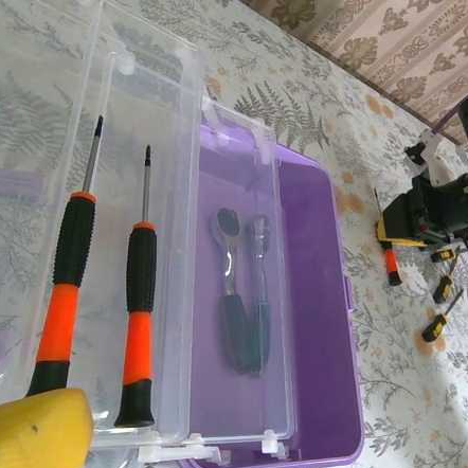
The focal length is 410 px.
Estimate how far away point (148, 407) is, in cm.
17.1
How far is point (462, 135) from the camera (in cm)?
90.9
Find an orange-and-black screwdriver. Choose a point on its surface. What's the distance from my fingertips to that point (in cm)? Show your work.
Where the fingertips would meet: at (296, 405), depth ≈ 9.4 cm
Orange-and-black screwdriver: at (53, 360), depth ≈ 14.3 cm
Ahead = object depth − fingertip depth = 14.3 − 9.4 = 4.9 cm
Right of the fingertips ≈ -8.4 cm
Down from the fingertips ≈ 0.3 cm
Distance = √(ahead² + right² + down²) = √(4.9² + (-8.4)² + 0.3²) = 9.7 cm
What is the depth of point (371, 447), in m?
0.41
